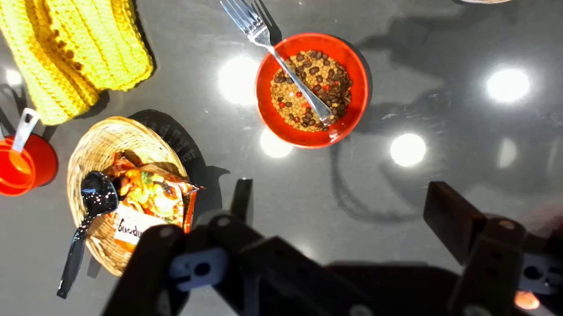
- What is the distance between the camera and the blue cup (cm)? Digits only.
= not found
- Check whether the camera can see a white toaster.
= no
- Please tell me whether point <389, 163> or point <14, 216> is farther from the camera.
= point <14, 216>
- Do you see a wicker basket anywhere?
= yes
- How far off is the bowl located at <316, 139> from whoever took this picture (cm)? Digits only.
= 42.7
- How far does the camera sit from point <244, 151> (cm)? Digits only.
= 47.8
